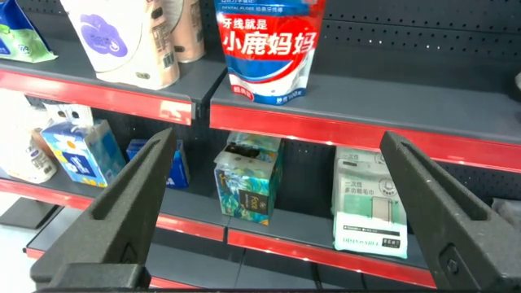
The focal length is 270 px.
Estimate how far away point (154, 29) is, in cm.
39.2
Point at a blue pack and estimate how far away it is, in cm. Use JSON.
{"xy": [81, 150], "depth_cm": 67.7}
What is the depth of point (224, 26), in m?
0.38
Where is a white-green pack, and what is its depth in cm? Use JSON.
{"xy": [370, 207], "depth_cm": 66.7}
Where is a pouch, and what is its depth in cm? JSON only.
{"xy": [269, 49], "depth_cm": 38.6}
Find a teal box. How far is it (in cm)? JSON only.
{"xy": [247, 179], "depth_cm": 59.7}
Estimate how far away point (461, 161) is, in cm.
39.3
